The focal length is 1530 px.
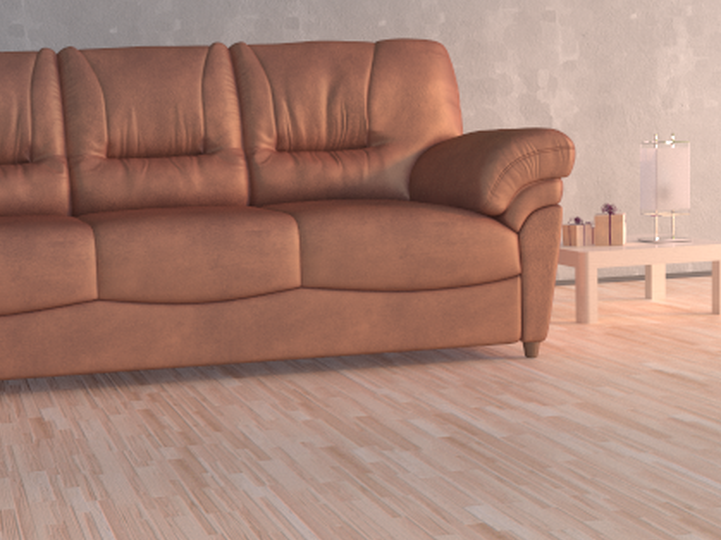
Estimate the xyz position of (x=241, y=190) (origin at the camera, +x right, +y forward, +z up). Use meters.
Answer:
(-0.37, 4.73, 0.25)

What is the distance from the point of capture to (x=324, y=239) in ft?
13.7

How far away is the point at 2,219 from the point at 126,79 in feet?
2.28

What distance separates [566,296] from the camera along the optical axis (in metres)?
5.90

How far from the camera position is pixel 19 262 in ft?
13.0

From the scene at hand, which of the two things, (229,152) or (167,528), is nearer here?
(167,528)

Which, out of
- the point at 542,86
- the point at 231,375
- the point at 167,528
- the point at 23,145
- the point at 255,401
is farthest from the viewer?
the point at 542,86

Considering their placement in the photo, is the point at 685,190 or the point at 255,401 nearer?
the point at 255,401

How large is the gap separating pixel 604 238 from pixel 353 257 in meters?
1.38

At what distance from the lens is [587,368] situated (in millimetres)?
4217

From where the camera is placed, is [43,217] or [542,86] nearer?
[43,217]

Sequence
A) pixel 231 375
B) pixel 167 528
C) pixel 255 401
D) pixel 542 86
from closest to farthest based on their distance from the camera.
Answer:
pixel 167 528
pixel 255 401
pixel 231 375
pixel 542 86

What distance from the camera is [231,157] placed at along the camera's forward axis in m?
4.76

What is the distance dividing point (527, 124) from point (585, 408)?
2.71 m

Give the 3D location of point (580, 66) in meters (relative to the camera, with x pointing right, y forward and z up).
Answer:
(0.88, 6.24, 0.81)

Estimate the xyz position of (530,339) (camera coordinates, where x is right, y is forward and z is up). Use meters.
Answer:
(0.48, 4.40, -0.20)

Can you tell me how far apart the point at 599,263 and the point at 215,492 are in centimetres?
249

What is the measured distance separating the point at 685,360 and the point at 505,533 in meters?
1.88

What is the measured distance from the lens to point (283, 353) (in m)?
4.20

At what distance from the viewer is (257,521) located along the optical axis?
2.67m

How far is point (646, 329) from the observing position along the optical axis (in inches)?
195

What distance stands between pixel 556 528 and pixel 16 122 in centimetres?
262

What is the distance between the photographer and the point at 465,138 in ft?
15.6
